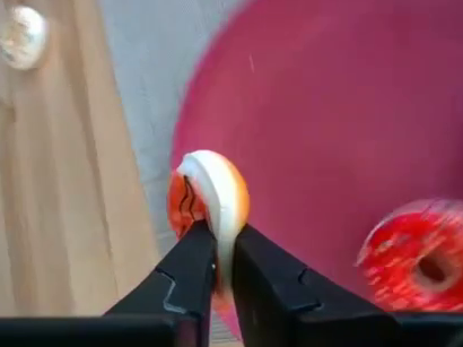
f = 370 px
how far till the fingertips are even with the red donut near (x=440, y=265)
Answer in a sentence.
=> The forward distance from the fingertips along the approach axis to the red donut near (x=440, y=265) is 1.3 cm.
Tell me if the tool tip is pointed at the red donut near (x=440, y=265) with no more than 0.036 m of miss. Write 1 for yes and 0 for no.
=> 0
